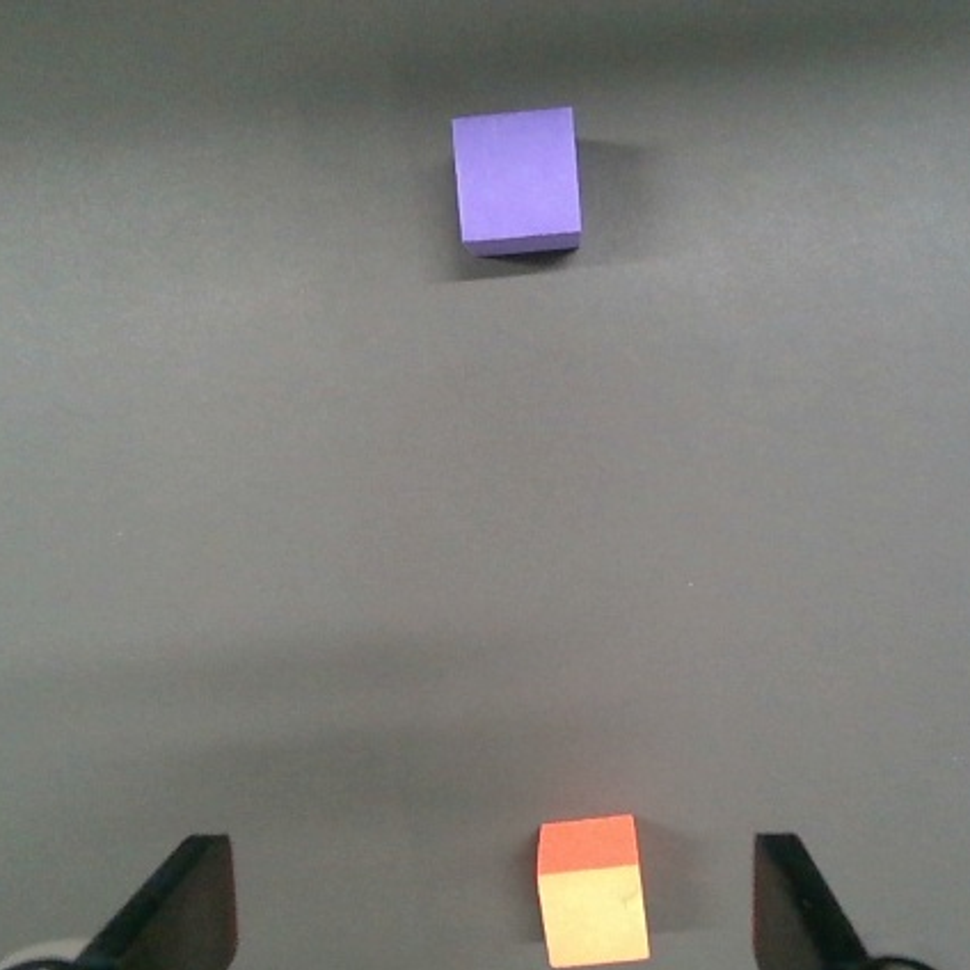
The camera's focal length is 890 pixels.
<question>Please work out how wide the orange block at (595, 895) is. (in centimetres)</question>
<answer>6.3 cm</answer>
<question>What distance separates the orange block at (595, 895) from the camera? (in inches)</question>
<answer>20.7 in</answer>
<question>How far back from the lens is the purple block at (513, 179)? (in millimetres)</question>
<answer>446 mm</answer>
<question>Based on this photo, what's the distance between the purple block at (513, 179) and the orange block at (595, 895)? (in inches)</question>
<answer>15.9 in</answer>
